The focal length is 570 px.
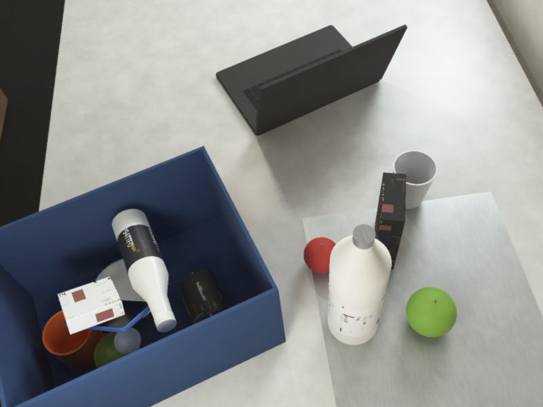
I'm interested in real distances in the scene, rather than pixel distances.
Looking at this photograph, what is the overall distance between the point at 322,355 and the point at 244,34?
85.0 centimetres

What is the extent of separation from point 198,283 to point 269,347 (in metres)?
0.17

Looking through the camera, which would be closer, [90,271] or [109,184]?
[109,184]

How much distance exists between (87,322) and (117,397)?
0.400 ft

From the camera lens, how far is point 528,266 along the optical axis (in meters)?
1.04

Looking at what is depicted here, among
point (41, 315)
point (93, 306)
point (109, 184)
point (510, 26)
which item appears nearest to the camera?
point (93, 306)

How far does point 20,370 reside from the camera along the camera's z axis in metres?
0.85

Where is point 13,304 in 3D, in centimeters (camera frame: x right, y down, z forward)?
(-43.2, 17.0, 94.7)

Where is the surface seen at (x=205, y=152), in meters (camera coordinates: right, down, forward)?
(-0.112, -0.087, 0.961)

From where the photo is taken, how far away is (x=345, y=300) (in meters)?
0.84

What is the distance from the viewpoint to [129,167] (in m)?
1.24

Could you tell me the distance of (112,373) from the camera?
78.7 cm

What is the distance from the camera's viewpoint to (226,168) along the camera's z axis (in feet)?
3.99

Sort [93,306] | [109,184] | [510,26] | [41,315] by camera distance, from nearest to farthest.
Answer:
[93,306]
[109,184]
[41,315]
[510,26]

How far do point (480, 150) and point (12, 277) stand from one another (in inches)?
37.43

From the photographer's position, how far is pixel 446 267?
1052 millimetres

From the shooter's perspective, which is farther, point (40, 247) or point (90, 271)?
point (90, 271)

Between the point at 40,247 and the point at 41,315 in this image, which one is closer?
the point at 40,247

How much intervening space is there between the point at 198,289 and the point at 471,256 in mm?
510

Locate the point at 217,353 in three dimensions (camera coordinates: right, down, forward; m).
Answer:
(-0.086, 0.239, 0.900)

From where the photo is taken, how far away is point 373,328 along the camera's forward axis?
3.125ft

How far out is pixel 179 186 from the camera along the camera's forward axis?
1017 millimetres

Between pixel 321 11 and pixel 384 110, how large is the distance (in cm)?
37.4
